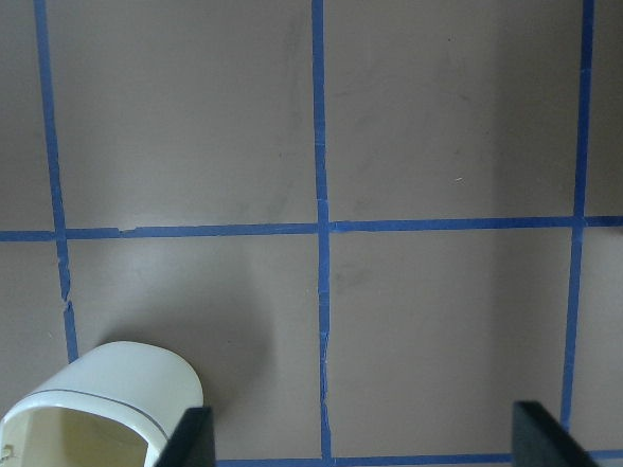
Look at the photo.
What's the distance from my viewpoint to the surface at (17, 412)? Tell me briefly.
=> Roughly 34.7 centimetres from the viewpoint.
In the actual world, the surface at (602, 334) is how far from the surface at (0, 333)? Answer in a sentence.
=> It comes to 57.7 centimetres.
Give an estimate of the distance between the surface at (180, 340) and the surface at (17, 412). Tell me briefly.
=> approx 15.1 centimetres
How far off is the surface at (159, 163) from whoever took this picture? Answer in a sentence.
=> I'd say 44.5 centimetres.
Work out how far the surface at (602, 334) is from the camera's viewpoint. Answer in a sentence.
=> Its depth is about 45.9 centimetres.
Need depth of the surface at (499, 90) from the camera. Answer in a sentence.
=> I'd estimate 42.6 centimetres.
